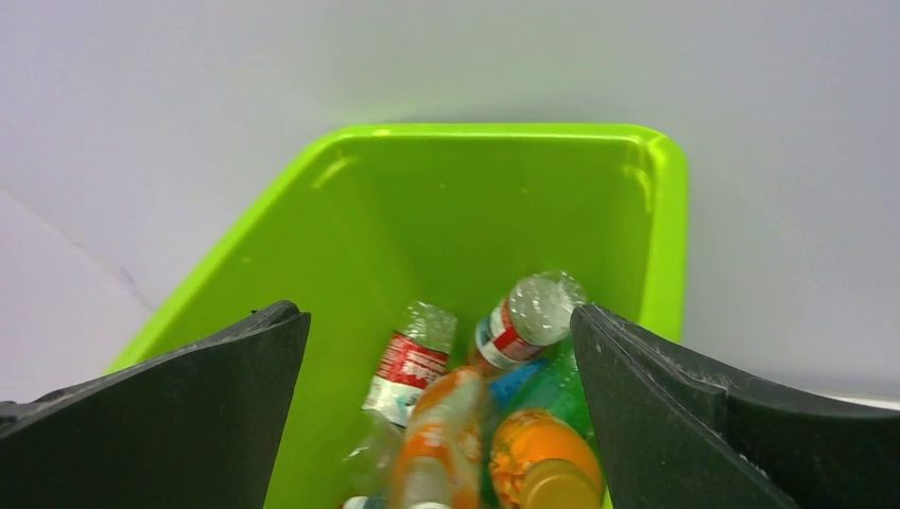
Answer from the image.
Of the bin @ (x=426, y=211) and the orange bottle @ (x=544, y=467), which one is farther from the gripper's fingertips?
the bin

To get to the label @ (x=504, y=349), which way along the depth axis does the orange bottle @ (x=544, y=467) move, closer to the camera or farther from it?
farther

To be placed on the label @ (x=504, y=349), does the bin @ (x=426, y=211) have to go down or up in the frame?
down

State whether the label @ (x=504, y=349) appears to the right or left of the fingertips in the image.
right

